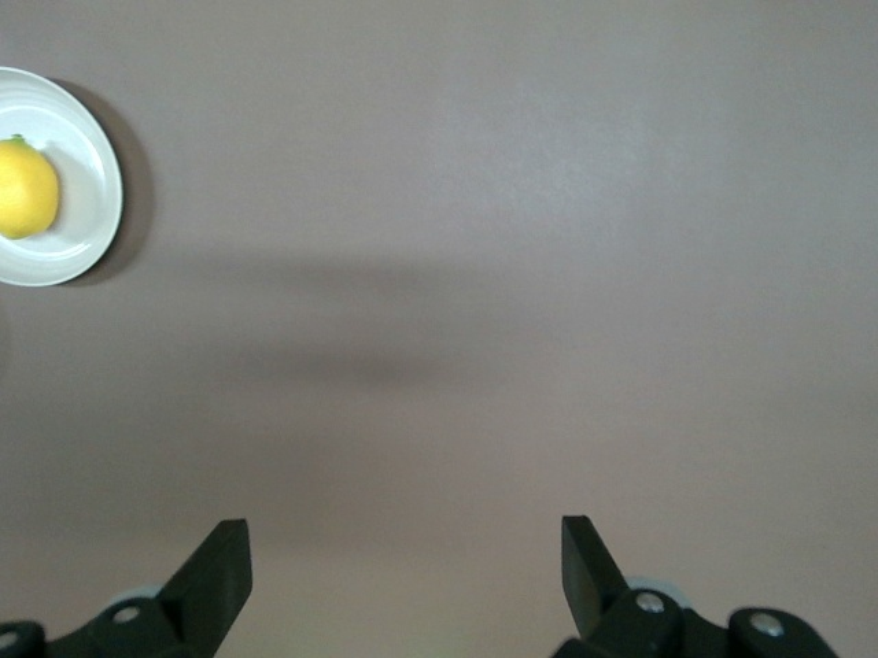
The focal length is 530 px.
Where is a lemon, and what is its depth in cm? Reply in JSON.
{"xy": [24, 189], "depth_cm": 46.5}
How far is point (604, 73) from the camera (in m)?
0.48
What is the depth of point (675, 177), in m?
0.49
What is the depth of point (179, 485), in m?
0.58
